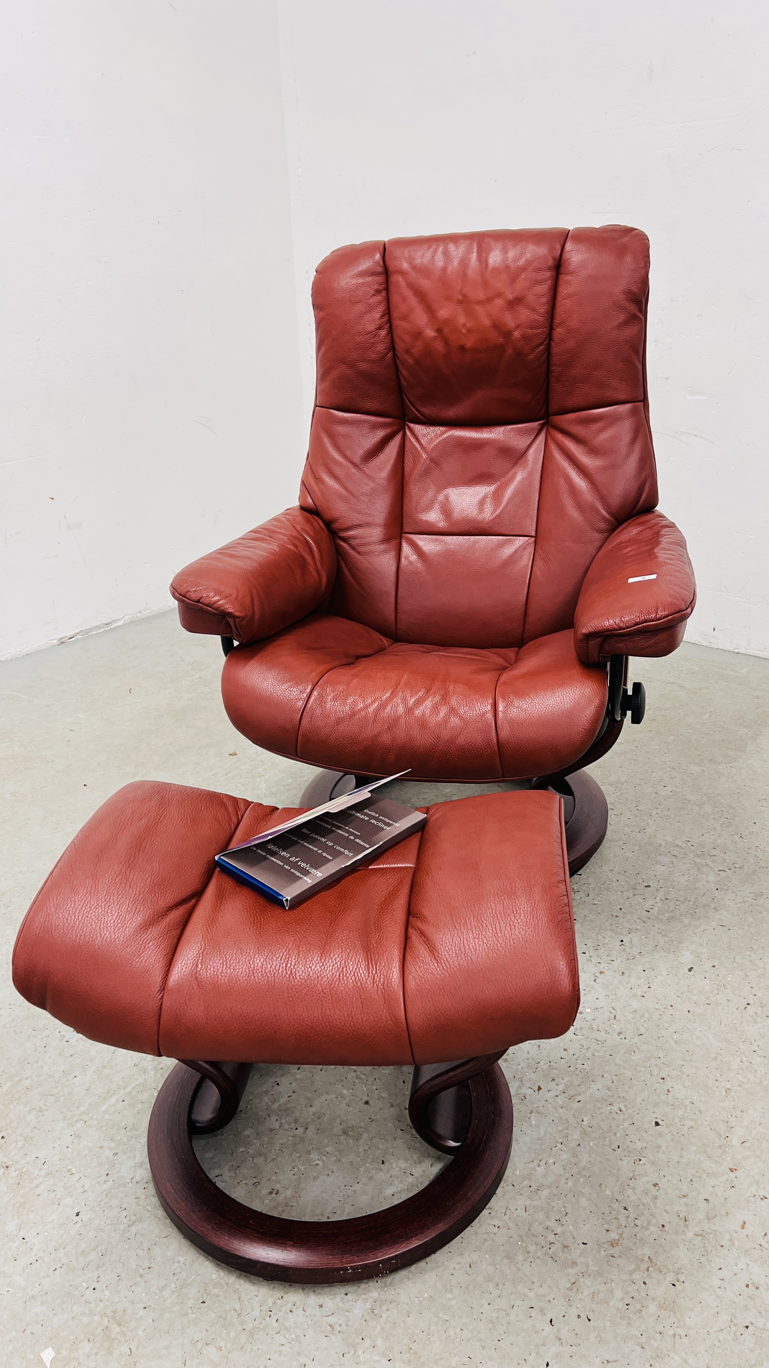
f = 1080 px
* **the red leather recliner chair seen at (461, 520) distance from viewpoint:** 69.8 inches
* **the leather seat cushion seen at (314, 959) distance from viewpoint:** 39.8 inches
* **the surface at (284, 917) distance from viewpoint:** 41.8 inches
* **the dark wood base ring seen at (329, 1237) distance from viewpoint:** 42.6 inches
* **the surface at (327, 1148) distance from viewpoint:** 47.5 inches
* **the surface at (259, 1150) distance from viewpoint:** 47.5 inches
